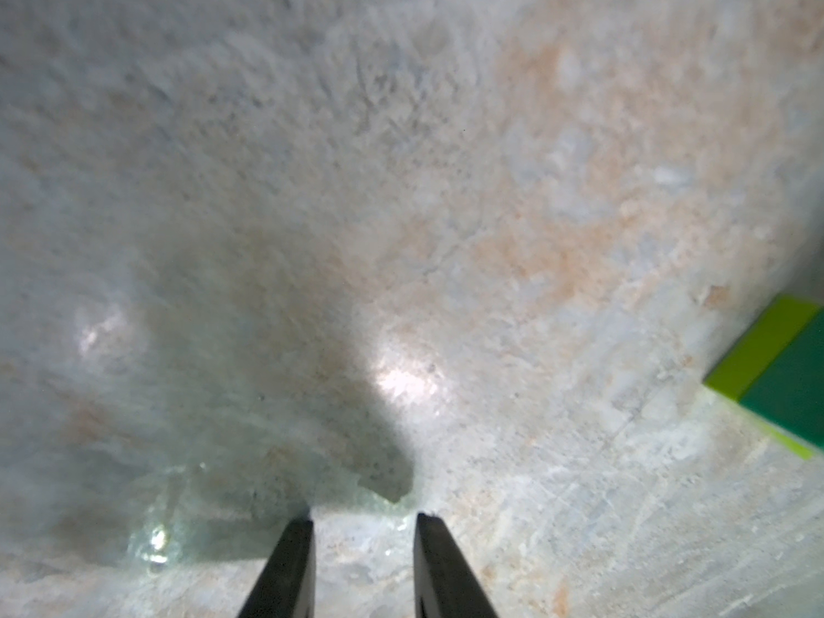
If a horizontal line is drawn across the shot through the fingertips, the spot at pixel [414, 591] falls below it.
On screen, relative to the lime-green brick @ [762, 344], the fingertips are lower.
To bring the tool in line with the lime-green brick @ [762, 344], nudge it right.
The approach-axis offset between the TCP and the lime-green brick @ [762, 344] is 3 centimetres.
